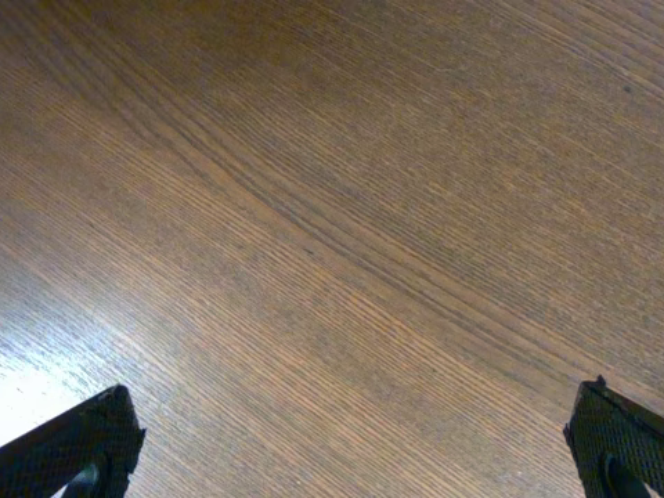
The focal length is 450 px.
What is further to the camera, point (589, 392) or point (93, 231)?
point (93, 231)

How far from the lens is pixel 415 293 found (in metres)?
0.24

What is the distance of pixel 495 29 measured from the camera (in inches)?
9.89

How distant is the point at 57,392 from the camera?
264mm

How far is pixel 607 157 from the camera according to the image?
0.23 meters

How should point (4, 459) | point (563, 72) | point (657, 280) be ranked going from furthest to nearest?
1. point (563, 72)
2. point (657, 280)
3. point (4, 459)

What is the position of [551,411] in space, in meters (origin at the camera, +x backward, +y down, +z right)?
(-0.220, 0.083, 0.111)

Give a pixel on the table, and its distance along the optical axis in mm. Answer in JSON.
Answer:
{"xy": [331, 166], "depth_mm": 256}

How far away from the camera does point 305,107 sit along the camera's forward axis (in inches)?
10.36

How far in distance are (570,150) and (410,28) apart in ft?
0.38

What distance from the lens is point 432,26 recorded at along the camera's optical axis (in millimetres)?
257

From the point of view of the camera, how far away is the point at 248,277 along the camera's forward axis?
0.835ft

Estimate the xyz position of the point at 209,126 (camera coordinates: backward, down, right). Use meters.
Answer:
(-0.271, -0.073, -0.072)

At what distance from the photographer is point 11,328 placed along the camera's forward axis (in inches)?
10.77

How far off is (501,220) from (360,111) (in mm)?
100

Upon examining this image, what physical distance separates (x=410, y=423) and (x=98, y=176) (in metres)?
0.23

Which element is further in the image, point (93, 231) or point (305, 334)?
point (93, 231)
